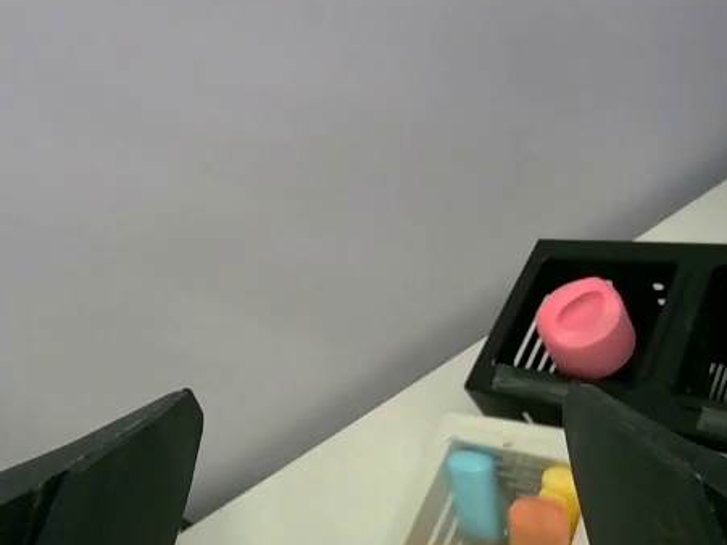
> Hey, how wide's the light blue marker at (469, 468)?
0.8 inches.
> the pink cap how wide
1.5 inches.
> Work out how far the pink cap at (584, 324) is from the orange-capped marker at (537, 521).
3.6 inches.
